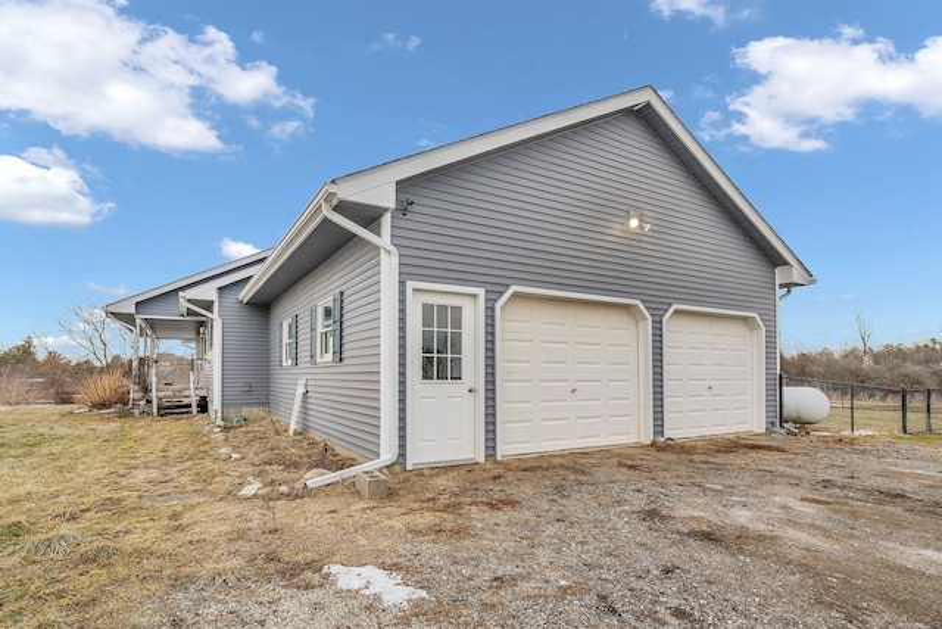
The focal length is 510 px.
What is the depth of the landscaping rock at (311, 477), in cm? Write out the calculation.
Endpoints: (295, 487), (328, 470)
Physical size ≈ 37.3 cm
Apparent size = √((328 - 295)² + (487 - 470)²) = 37 px
Distance = focal length × physical size / apparent size = 510 × 37.3 / 37 = 514.1 cm
